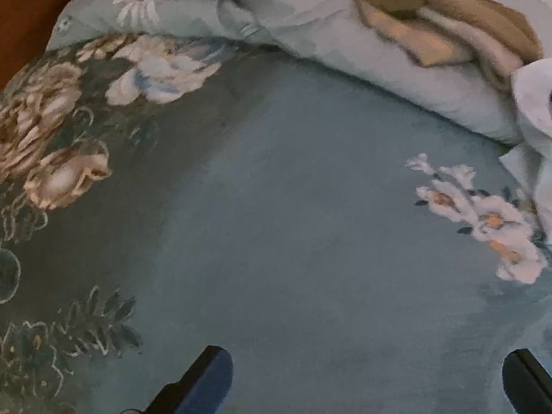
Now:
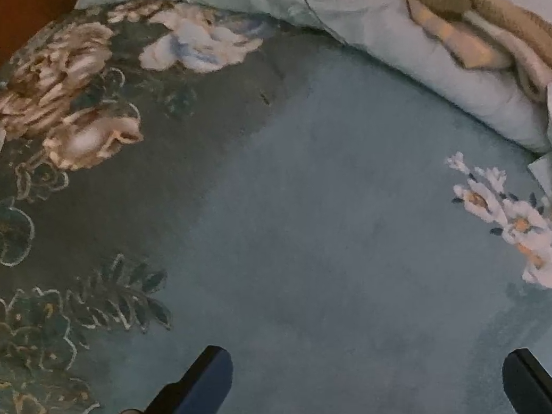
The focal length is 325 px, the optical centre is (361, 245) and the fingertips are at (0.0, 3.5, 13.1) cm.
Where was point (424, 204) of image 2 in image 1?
[385, 211]
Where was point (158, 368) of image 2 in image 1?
[133, 390]
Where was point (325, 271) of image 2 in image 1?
[284, 289]
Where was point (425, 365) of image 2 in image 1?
[391, 375]
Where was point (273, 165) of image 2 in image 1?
[230, 188]
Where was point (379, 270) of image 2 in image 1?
[340, 283]
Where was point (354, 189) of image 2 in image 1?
[311, 203]
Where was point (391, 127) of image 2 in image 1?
[349, 136]
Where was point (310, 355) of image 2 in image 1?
[273, 372]
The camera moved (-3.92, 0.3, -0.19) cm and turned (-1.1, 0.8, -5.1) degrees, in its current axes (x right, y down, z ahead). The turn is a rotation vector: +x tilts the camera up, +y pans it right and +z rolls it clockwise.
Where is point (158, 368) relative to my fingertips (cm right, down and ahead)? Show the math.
Same point in image 1: (133, 390)
Lens distortion: too large to triangulate
Depth ≈ 18.4 cm
Right of the camera ≈ -14.3 cm
Down from the camera ≈ 8.7 cm
Offset = (right, down, depth) − fingertips = (-14.3, 8.7, 18.4) − (0.0, 3.5, 13.1) = (-14.3, 5.2, 5.3) cm
Is that point where the fingertips would close? no
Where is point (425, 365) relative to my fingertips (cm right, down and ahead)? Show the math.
Same point in image 1: (391, 375)
Lens distortion: small
Corrected for the turn = (391, 375) rotated by (1.1, -0.8, 5.1) degrees = (375, 370)
Shift in x = 375 − 425 = -50 px
Pixels from centre = 375 − 361 = 14 px
Depth = (focal length × move right − pixels from centre × move ahead) / shift = (325 × (-3.92) − 14 × (-0.19)) / (-50) = (-1274 − (-2.66)) / (-50) = -1271.34 / (-50) = 25.4 cm
Right of the camera ≈ 5.3 cm
Down from the camera ≈ 10.0 cm
Offset = (right, down, depth) − fingertips = (5.3, 10.0, 25.4) − (0.0, 3.5, 13.1) = (5.3, 6.5, 12.3) cm
Is that point where the fingertips would close? no
